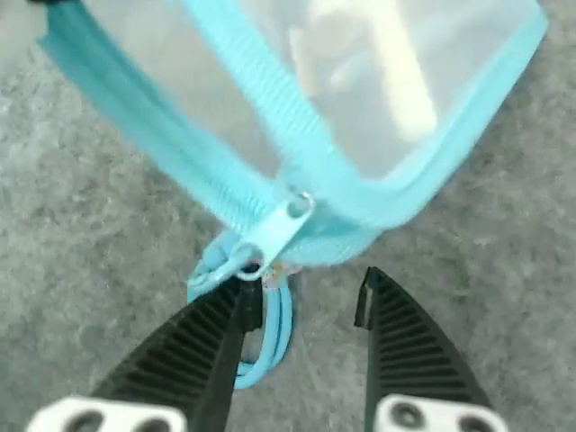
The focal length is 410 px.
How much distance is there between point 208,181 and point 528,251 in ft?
0.544

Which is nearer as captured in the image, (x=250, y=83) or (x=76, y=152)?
(x=250, y=83)

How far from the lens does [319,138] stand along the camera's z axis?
0.323 feet

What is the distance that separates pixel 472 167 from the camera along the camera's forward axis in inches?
8.15

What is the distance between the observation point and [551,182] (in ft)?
0.670

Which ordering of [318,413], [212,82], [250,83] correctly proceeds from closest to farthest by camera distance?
[250,83]
[318,413]
[212,82]

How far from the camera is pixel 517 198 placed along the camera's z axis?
20.4cm

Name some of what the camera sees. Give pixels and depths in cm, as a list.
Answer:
- zip slider (292,211): 10.5 cm
- pouch (360,81): 23.4 cm

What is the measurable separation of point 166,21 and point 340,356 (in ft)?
0.666

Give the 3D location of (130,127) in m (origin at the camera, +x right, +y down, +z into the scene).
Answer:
(-0.041, -0.023, 0.110)

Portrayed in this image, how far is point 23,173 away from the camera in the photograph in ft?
0.712

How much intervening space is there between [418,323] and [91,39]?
110mm

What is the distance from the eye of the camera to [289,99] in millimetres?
95

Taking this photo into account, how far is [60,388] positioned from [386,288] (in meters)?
0.169

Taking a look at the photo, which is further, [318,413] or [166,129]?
[318,413]

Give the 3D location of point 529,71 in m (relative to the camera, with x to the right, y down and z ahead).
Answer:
(0.130, -0.074, 0.216)

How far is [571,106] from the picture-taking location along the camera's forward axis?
0.211 meters

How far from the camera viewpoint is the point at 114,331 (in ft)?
0.657
